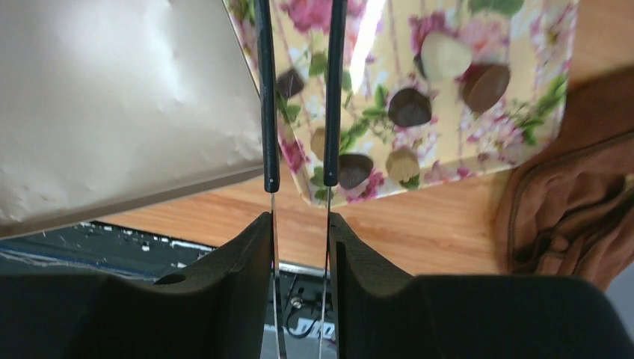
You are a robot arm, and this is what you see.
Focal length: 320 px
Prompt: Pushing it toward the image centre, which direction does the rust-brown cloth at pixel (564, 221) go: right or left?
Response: Left

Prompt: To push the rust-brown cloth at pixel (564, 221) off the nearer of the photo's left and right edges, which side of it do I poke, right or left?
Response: Left

